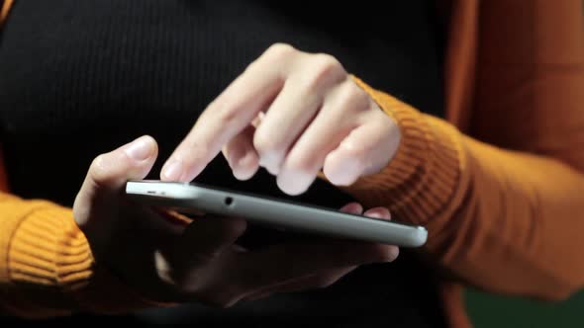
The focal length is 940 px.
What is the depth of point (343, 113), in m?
0.50
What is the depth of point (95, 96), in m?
0.58
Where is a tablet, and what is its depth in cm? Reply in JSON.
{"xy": [274, 212], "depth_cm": 42.8}
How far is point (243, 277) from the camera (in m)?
0.53
